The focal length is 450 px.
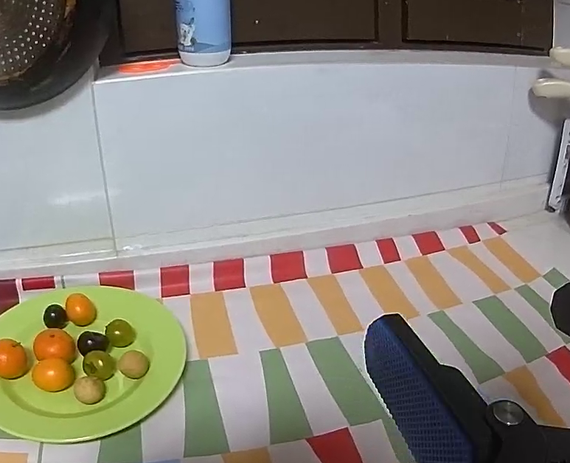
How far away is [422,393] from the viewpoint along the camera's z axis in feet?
0.29

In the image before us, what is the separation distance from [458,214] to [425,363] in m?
0.60

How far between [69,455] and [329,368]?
246 mm

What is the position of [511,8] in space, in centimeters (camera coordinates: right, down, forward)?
(39.6, -34.3, 61.8)

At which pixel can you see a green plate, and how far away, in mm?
[153, 373], 387 mm

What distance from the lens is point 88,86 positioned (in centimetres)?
41.4

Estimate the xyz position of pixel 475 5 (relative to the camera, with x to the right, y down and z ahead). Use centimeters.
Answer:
(31.2, -32.8, 59.3)

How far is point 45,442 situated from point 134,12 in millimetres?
453

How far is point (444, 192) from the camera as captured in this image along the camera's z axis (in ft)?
2.10

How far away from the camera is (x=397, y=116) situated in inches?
21.80

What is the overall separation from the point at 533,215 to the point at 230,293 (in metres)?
0.54

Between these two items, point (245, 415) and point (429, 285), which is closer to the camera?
point (245, 415)

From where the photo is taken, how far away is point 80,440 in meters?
0.30

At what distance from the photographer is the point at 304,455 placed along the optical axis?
332 mm

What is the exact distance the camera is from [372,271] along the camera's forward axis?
0.57 m

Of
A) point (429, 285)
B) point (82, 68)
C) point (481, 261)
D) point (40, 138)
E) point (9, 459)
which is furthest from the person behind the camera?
point (481, 261)

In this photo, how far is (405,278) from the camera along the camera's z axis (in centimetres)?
55.6

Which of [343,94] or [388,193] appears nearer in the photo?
[343,94]
